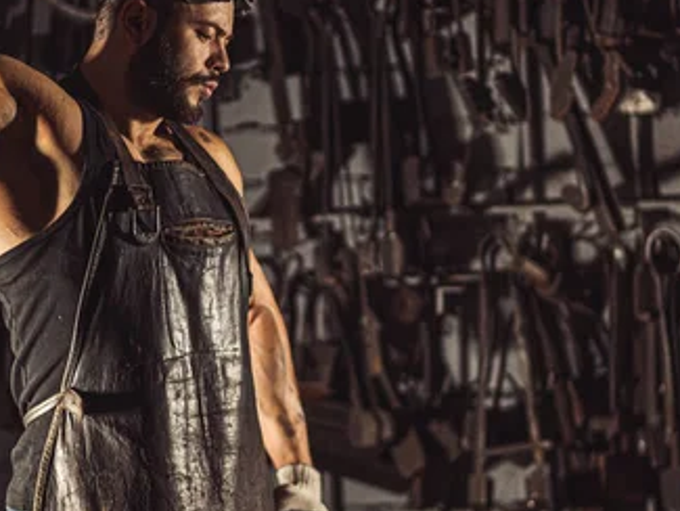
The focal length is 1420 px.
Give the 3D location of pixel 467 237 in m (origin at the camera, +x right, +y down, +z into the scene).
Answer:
(0.42, -0.06, 4.68)

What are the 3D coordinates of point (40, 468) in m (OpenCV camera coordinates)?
(-0.54, 0.39, 2.58)

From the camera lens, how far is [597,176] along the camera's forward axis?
4.54 m

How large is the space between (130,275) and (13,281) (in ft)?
0.70

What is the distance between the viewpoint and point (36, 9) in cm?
471

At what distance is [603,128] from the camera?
4.70 m

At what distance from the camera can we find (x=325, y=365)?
4566 mm

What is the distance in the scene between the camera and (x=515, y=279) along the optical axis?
462cm

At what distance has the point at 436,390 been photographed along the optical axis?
4.71m

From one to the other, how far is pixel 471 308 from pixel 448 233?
0.26 m

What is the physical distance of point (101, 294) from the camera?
8.53ft

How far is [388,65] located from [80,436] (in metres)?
2.40

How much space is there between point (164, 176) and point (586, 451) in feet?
7.59

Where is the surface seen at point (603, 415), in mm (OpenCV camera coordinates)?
(846, 513, 4587)

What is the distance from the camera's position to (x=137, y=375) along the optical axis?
2.62 meters

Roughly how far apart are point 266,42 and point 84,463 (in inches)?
91.0

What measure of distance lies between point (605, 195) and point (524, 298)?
1.39 feet

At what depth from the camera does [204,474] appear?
8.86 feet
